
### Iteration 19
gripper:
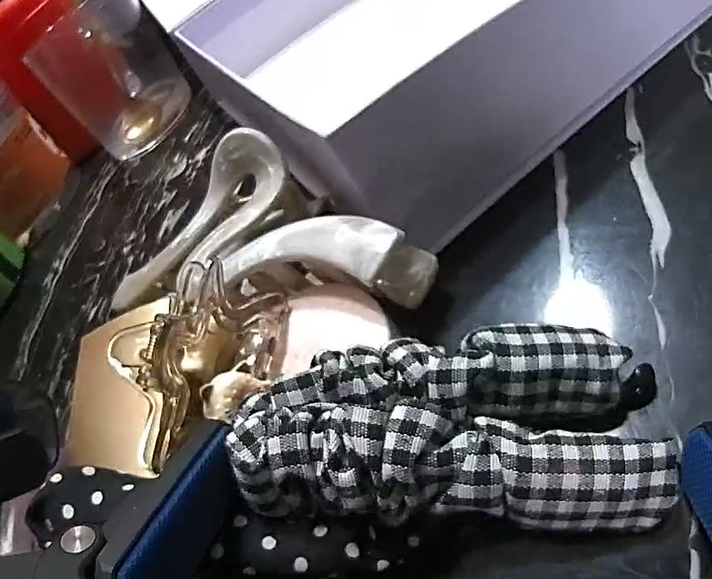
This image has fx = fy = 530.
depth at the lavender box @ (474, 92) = 14 cm
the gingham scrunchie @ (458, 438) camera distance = 10 cm
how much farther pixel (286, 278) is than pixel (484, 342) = 4 cm
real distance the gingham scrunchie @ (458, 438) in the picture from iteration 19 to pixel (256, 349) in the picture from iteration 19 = 6 cm

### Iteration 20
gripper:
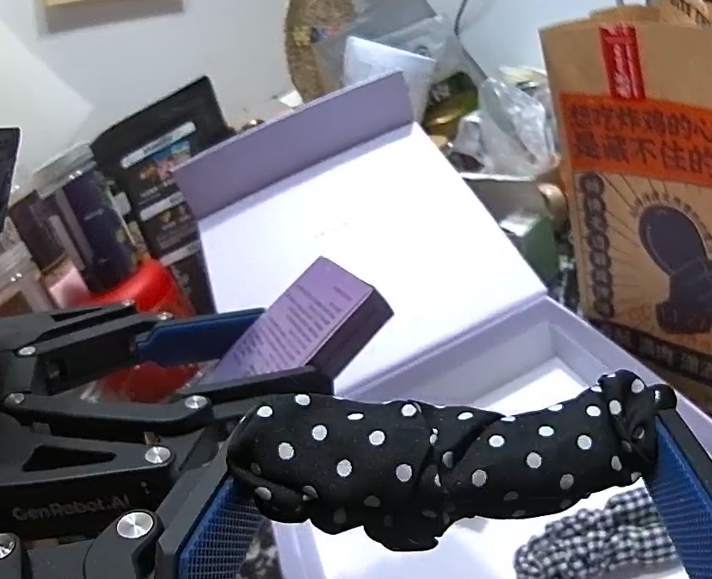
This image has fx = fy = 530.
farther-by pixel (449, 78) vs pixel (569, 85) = 38 cm
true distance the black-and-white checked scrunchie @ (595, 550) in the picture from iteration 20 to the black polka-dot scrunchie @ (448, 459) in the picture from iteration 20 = 18 cm
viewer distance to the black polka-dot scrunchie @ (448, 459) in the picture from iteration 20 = 9 cm

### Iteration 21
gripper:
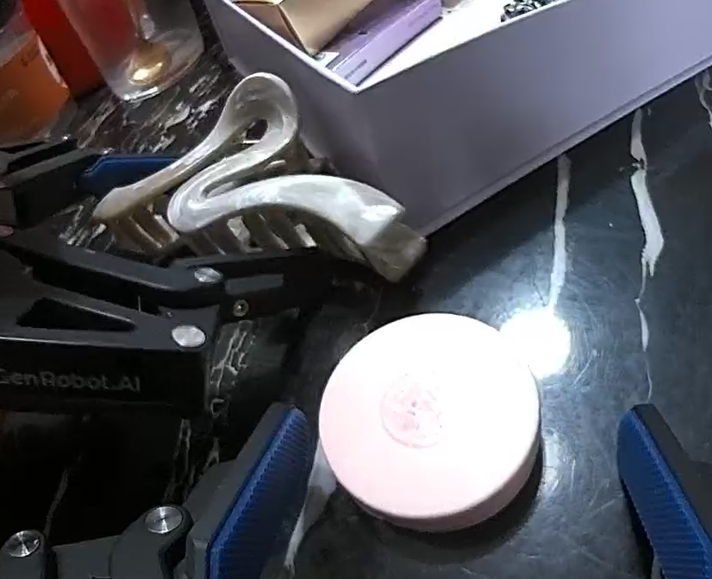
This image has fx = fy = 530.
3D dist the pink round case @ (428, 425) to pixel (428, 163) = 8 cm
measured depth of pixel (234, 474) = 9 cm
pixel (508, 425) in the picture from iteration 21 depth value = 10 cm
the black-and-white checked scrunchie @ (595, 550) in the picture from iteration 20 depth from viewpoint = 21 cm
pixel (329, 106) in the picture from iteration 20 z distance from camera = 45 cm
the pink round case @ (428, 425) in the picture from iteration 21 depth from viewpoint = 11 cm
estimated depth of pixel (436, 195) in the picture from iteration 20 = 42 cm
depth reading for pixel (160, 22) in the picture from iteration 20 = 67 cm
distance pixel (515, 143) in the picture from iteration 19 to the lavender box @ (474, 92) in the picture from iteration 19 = 3 cm
